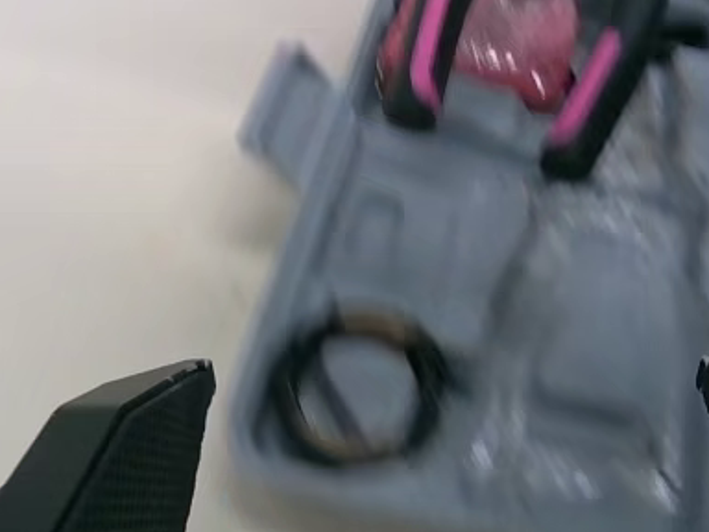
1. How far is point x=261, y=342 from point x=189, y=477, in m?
0.101
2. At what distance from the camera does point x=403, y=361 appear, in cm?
19.8
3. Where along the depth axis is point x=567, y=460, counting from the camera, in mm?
191
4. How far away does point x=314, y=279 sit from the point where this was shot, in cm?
21.0
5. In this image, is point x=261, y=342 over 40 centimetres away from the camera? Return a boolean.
false
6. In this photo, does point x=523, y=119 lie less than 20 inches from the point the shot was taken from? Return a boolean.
true
